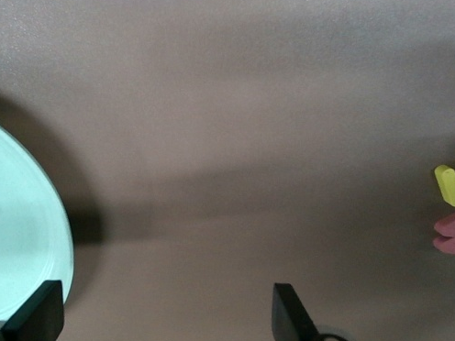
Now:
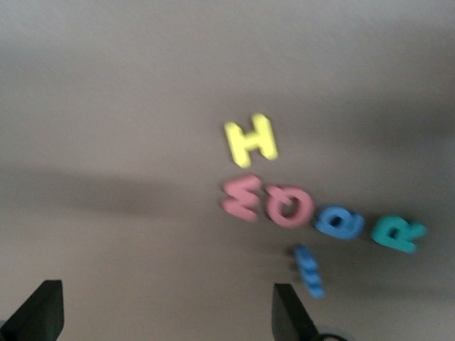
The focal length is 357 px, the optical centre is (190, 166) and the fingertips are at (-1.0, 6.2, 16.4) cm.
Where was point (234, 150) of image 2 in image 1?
[445, 191]
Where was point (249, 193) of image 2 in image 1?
out of view
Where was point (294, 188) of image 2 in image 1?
out of view
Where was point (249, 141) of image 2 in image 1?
out of view
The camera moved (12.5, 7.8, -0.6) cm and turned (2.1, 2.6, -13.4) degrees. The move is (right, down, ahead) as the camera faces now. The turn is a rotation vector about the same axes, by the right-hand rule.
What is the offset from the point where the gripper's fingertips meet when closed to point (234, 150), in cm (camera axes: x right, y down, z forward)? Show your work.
Match in image 1: (445, 191)
Lens distortion: small
Corrected for the turn = (445, 191) rotated by (-2.1, -2.6, 13.4) degrees = (409, 258)
Shift in x = 409 − 234 = 175 px
Pixels from centre = 409 − 190 = 219 px
Depth = (focal length × move right − pixels from centre × move ahead) ÷ shift = (357 × 12.5 − 219 × (-0.6)) ÷ 175 = (4462.5 − (-131.4)) ÷ 175 = 4593.9 ÷ 175 = 26.3 cm
Right of the camera = (x − centre x) × depth ÷ focal length = (234 − 190) × 26.3 ÷ 357 = 3.2 cm
Down from the camera = (y − centre y) × depth ÷ focal length = (150 − 166) × 26.3 ÷ 357 = -1.2 cm
Offset = (right, down, depth) − fingertips = (3.2, -1.2, 26.3) − (-1.0, 6.2, 16.4) = (4.2, -7.4, 9.9) cm
Between the fingers? no
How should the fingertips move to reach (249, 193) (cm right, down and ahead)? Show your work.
Match in image 1: out of view, so can't triangulate
Depth by eye ≈ 26.6 cm
Right of the camera = (x − centre x) × depth ÷ focal length = (249 − 190) × 26.6 ÷ 357 = 4.4 cm
Down from the camera = (y − centre y) × depth ÷ focal length = (193 − 166) × 26.6 ÷ 357 = 2.0 cm
Offset = (right, down, depth) − fingertips = (4.4, 2.0, 26.6) − (-1.0, 6.2, 16.4) = (5.4, -4.2, 10.2) cm
Between the fingers? no
